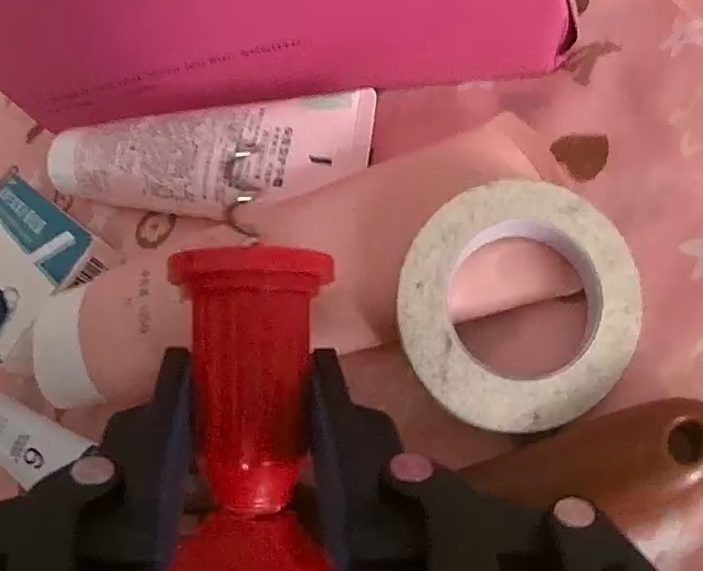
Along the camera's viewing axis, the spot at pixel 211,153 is 18.4 centimeters out.
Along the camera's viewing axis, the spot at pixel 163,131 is 19.2 centimeters out.
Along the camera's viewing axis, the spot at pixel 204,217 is 19.3 centimeters out.
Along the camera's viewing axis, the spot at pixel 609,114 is 15.1 centimeters out.
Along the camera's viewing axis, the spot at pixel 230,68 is 20.0 centimeters out.
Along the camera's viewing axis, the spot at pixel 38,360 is 15.5 centimeters out.
